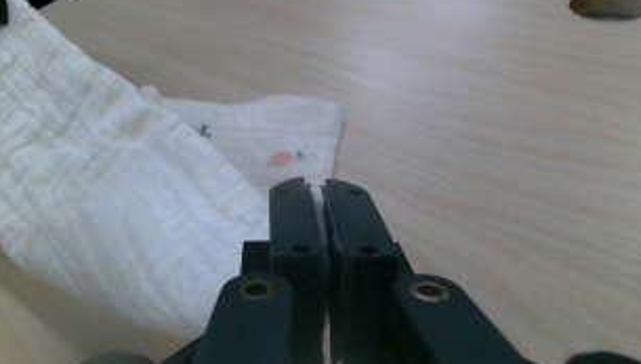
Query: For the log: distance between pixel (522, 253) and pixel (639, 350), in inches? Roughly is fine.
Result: 2 inches
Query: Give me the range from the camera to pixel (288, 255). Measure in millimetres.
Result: 77 millimetres
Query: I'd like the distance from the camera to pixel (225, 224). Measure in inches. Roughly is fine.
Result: 7 inches
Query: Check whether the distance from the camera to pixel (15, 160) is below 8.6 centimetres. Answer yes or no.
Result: No
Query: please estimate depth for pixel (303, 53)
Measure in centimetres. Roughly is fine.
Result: 36 centimetres
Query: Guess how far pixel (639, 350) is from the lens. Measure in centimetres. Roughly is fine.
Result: 18 centimetres
